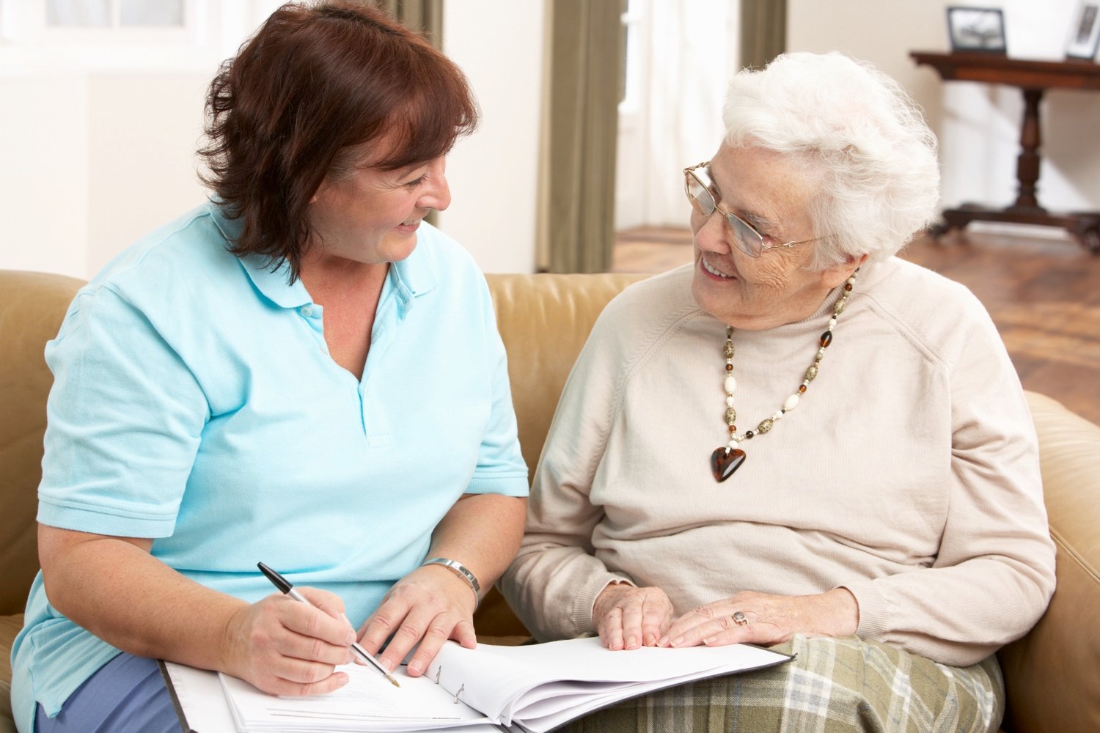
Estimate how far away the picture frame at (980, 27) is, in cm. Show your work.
Endpoints: (948, 30), (1004, 30)
Physical size ≈ 34.2 cm
Size in the image = 1004 - 948 = 56 px
Focal length ≈ 1190 px
Depth = focal length * physical size / size in the image = 1190 * 34.2 / 56 = 726.8 cm
